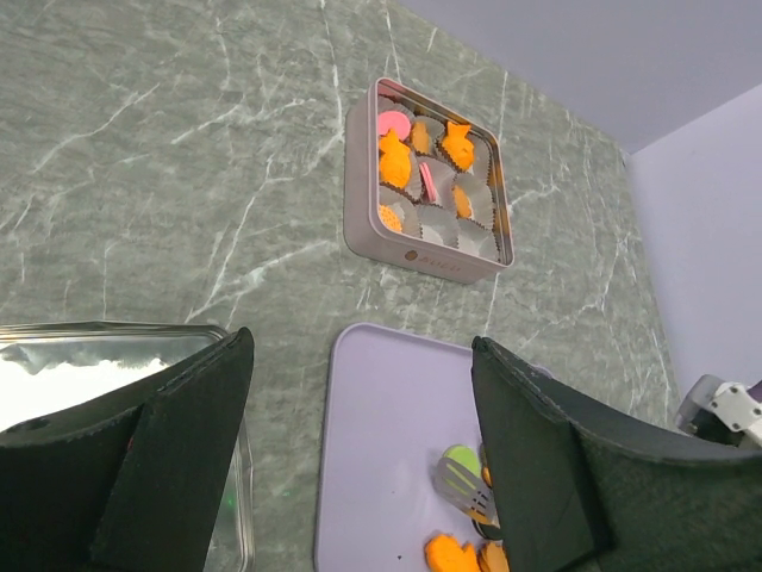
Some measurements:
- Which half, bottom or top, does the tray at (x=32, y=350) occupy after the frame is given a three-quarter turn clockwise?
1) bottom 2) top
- 1
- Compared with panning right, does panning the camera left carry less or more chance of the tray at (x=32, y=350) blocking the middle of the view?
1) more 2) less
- 1
